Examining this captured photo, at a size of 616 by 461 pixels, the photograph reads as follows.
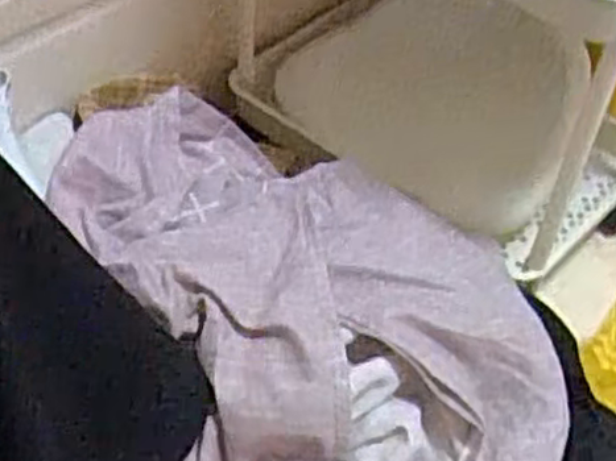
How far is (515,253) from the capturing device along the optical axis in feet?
2.67

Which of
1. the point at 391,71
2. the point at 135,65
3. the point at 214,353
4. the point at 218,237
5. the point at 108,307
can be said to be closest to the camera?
the point at 108,307

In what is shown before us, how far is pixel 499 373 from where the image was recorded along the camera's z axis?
2.127 feet

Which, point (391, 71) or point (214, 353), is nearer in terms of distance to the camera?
point (214, 353)

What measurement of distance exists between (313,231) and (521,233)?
0.22 metres

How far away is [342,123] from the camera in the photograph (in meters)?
0.96

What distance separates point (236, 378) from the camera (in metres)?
0.62

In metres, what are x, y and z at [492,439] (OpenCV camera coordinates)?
(0.127, 0.144, 0.647)

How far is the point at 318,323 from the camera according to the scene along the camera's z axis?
2.084 ft

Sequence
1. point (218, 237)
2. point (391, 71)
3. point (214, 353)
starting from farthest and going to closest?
point (391, 71) → point (218, 237) → point (214, 353)

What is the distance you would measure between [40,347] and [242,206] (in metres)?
0.26

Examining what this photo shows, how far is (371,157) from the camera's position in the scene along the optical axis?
946 mm

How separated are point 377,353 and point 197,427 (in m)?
0.13

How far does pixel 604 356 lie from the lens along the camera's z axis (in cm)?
75.8

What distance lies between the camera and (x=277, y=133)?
892 millimetres

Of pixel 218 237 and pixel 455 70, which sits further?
pixel 455 70

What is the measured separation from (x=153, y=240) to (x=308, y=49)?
0.37 meters

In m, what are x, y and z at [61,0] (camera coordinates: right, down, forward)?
(-0.203, -0.189, 0.735)

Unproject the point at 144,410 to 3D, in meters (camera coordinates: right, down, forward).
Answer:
(-0.098, 0.107, 0.552)

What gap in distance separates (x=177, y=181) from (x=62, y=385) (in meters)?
0.25

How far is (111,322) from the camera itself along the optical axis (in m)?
0.54

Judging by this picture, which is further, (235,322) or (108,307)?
(235,322)

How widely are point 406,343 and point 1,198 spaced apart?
0.29m
